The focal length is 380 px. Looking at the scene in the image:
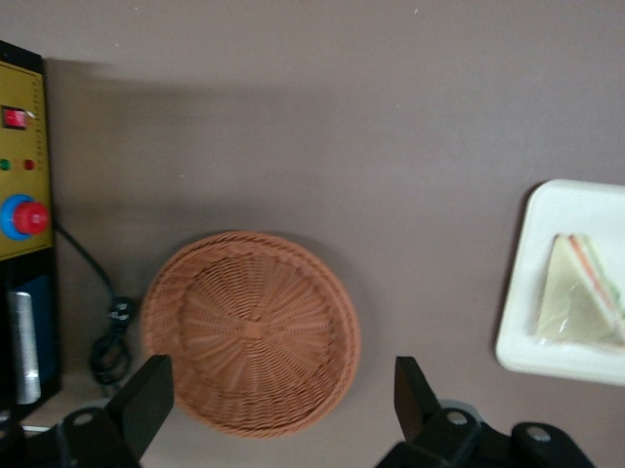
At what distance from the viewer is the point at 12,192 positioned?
0.46 m

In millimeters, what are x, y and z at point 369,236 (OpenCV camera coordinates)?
(74, -4, 517)

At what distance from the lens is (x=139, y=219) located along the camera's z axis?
535mm

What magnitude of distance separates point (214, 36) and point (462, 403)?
2.012ft

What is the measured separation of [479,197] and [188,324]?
1.443 ft

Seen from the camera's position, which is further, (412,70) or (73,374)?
(73,374)

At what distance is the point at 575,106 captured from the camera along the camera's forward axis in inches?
18.48

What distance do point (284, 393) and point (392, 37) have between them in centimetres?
50.4

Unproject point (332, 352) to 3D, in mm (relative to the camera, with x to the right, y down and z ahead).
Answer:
(24, 158, 529)

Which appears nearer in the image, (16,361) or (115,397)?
(115,397)

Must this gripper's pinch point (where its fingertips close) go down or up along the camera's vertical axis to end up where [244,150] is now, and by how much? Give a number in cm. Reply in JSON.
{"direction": "up", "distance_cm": 17.1}

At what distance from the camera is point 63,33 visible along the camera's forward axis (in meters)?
0.49

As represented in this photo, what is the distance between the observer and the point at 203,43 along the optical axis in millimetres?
486

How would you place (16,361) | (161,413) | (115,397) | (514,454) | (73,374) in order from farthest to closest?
(73,374), (16,361), (161,413), (115,397), (514,454)

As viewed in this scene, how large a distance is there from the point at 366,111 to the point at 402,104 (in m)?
0.05

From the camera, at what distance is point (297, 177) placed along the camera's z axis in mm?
509

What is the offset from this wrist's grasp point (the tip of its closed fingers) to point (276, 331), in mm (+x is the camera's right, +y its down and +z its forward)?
(-42, 79, 373)

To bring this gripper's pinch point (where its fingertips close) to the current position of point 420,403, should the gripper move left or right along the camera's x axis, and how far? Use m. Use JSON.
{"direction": "right", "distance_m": 0.044}

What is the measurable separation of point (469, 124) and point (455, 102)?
0.106ft

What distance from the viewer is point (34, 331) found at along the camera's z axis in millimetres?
491

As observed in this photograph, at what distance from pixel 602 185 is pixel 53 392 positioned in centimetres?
81.8

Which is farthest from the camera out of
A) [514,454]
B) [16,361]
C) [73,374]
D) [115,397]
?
[73,374]

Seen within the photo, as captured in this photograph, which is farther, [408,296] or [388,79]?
[408,296]

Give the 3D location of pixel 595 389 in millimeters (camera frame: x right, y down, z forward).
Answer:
(398, 214, 536)

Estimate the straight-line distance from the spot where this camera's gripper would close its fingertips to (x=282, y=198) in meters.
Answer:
0.37

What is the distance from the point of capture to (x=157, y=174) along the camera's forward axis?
1.709 ft

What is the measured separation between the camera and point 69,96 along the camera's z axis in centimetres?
50.9
